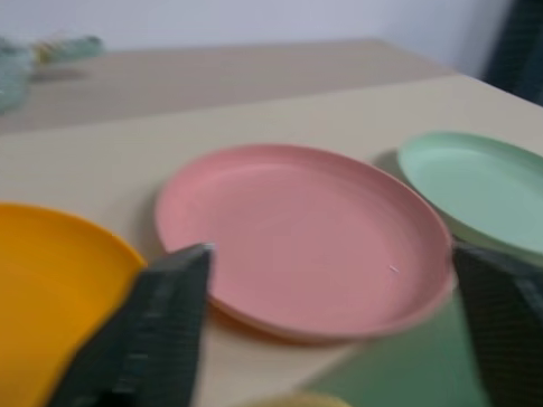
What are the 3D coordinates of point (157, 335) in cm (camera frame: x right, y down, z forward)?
(-1.7, 2.0, 6.7)

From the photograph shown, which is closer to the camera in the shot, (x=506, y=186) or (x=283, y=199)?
(x=283, y=199)

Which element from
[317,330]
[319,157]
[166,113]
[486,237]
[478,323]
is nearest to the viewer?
[478,323]

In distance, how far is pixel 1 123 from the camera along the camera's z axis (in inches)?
15.03

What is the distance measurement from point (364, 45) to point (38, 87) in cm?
57.6

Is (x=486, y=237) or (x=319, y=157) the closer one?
(x=486, y=237)

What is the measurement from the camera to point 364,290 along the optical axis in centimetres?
26.8

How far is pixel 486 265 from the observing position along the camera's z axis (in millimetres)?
84

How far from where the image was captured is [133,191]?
1.068ft

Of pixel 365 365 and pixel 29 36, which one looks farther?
pixel 29 36

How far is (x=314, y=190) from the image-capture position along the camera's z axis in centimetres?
35.0

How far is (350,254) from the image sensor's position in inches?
11.64

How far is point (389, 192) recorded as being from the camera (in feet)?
1.129

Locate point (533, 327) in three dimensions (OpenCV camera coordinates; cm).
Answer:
(4.1, 1.9, 6.7)

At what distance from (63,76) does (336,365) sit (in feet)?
1.388

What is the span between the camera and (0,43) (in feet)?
1.480

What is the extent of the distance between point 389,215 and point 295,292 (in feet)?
0.376

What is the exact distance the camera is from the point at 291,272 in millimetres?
273

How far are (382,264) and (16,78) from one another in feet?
1.191

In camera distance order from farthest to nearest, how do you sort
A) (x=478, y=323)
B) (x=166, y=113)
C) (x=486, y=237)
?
(x=166, y=113) > (x=486, y=237) > (x=478, y=323)

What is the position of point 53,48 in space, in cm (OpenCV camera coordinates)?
(-21.3, -15.1, 44.3)

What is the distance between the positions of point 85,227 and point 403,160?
0.888ft

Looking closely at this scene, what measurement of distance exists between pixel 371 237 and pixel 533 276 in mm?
242
